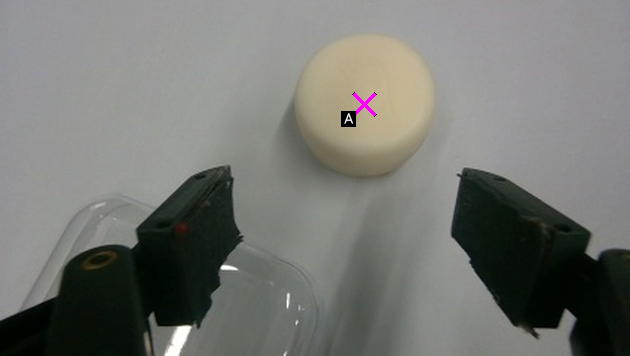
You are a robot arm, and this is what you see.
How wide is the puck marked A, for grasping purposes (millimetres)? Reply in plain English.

That'd be about 63 millimeters.

